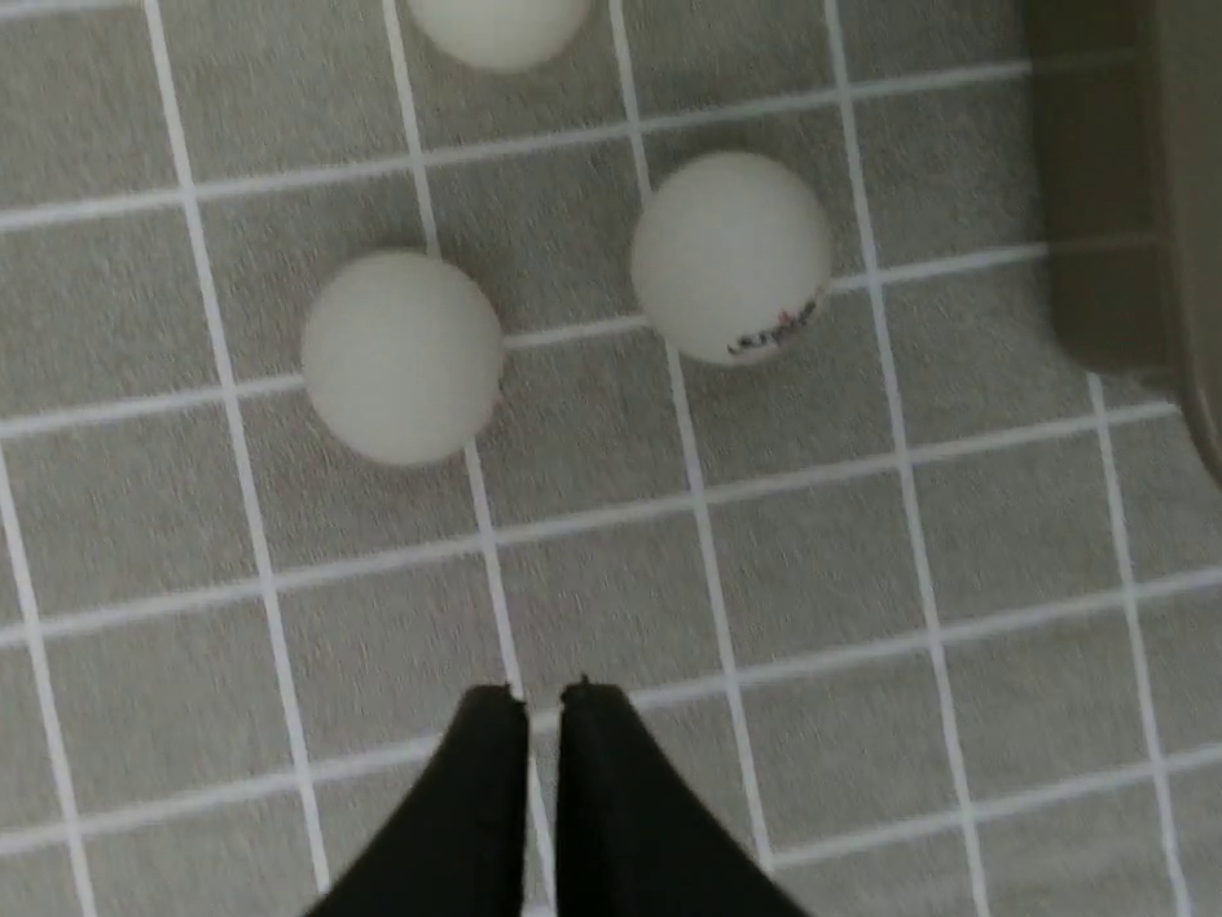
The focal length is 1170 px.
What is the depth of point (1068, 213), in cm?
24.6
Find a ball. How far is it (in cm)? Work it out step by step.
Pixel: (730, 250)
Endpoints: (658, 329), (804, 183)
Apparent size = √((804 − 658)² + (329 − 183)²) = 206 px
True size ≈ 3.9 cm
Depth = focal length × true size / apparent size = 1170 × 3.9 / 206 = 22.2 cm
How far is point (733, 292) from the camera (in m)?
0.223
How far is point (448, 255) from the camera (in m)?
0.249
